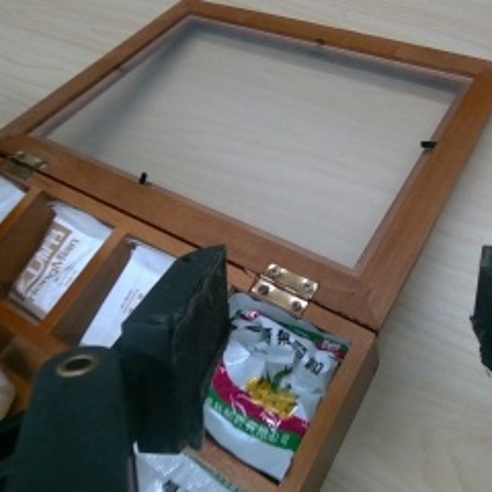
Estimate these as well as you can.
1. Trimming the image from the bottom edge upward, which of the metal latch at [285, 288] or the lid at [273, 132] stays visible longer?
The lid.
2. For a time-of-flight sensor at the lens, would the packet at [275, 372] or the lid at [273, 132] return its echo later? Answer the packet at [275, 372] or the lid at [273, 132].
The lid.
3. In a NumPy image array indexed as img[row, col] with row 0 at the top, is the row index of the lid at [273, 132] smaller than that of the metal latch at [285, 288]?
Yes.
